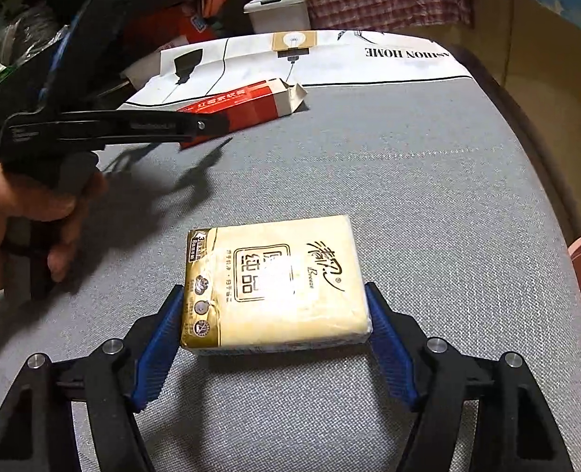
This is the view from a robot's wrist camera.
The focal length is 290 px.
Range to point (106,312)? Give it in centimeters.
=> It's roughly 14.7 centimeters from the lens.
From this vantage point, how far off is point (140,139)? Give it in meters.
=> 0.141 meters.
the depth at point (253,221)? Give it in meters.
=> Estimated at 0.171 meters.
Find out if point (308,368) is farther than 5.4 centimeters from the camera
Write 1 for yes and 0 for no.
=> 1
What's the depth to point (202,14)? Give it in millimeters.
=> I'd estimate 626 millimeters.
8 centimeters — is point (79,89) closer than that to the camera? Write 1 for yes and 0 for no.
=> 0
